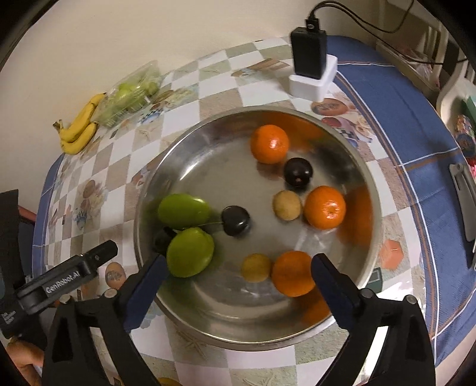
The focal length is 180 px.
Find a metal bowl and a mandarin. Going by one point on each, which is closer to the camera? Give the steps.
Metal bowl: at (210, 164), depth ≈ 20.5 cm
Mandarin: at (270, 141), depth ≈ 15.7 cm
Comparison: 15.7 < 20.5
Answer: mandarin
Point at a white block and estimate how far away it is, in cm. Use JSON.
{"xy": [305, 87], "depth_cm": 18.9}
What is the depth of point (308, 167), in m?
0.15
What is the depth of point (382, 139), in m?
0.16
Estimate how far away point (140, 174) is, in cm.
23.7
